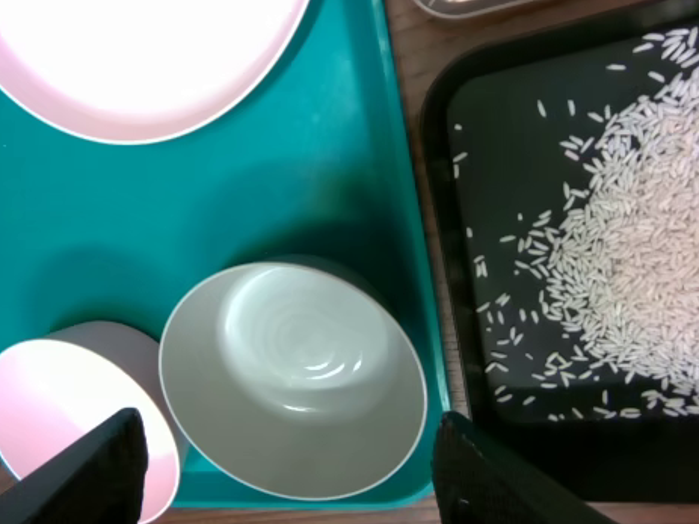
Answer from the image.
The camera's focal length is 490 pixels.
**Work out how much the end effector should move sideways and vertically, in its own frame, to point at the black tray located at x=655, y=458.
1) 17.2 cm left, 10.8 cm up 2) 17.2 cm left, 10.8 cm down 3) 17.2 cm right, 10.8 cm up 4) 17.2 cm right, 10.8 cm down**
4)

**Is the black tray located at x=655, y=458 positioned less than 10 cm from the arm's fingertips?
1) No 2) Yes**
1)

